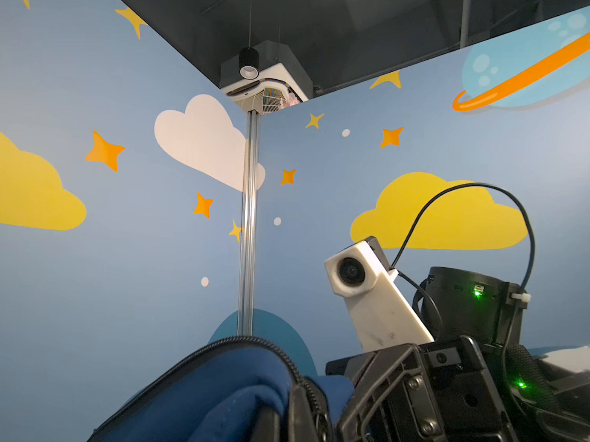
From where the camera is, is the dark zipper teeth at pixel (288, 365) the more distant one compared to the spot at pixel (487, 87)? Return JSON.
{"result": false}

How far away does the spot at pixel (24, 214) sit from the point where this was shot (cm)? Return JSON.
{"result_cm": 37.5}

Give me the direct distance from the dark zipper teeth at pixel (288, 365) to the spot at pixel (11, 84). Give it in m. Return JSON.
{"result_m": 0.553}

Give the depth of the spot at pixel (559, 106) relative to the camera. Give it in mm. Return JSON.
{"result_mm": 552}

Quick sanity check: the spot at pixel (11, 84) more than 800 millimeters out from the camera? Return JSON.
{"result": false}

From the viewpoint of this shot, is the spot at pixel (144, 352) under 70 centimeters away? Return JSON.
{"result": true}

